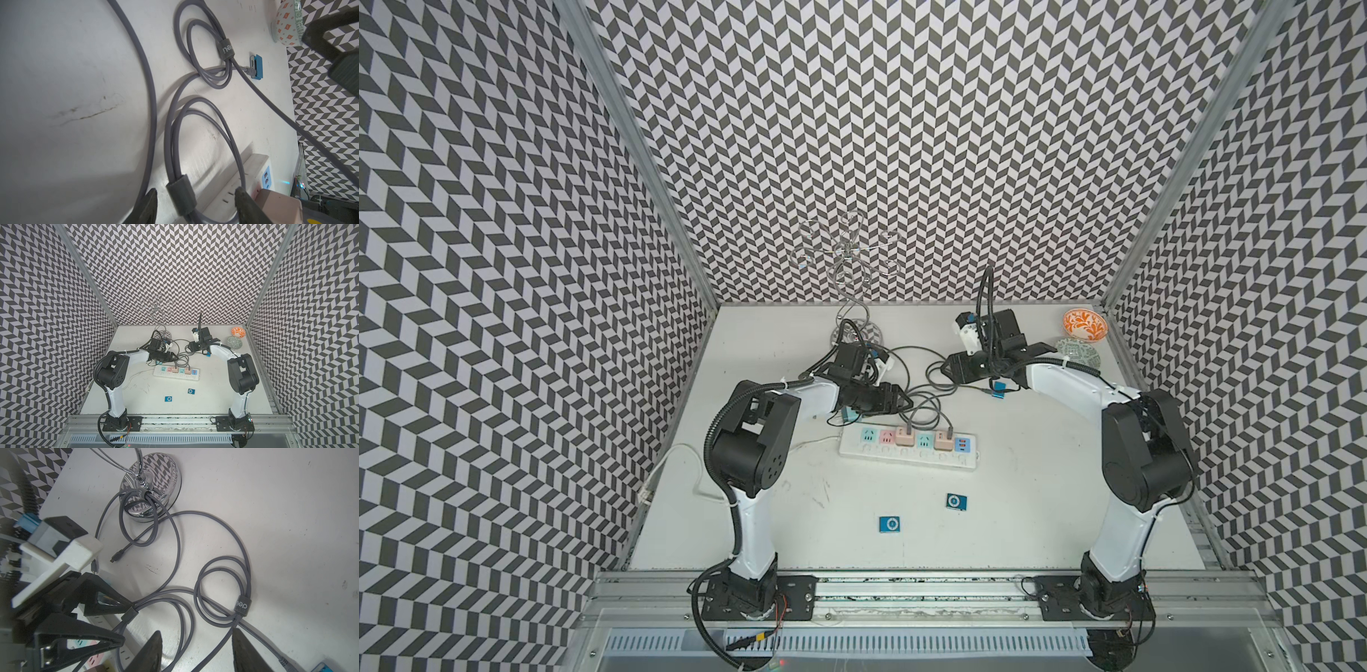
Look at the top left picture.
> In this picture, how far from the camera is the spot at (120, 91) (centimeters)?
Roughly 9.4 cm.
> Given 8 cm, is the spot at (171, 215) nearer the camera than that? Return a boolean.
False
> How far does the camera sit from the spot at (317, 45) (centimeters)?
That's 13.1 cm.
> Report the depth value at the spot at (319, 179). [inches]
24.4 in, roughly.
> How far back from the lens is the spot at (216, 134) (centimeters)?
16.9 cm from the camera.
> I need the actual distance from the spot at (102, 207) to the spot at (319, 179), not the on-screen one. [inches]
Best guess: 35.6 in.
